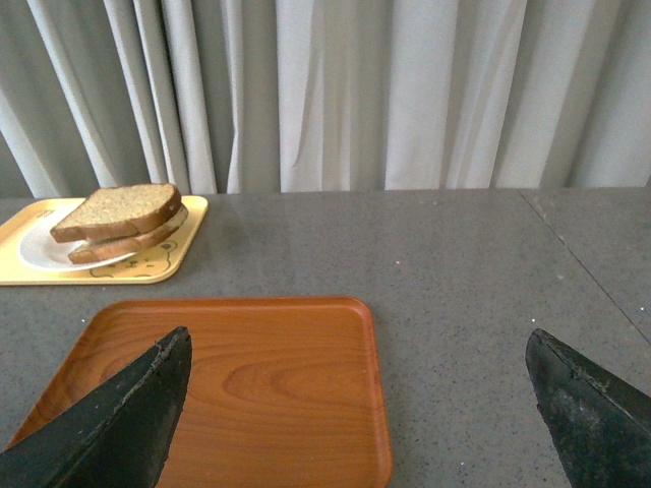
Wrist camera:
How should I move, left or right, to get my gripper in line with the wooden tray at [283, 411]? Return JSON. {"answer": "left"}
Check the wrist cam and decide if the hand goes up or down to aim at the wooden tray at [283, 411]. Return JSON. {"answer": "down"}
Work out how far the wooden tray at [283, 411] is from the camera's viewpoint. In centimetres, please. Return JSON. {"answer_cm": 35.2}
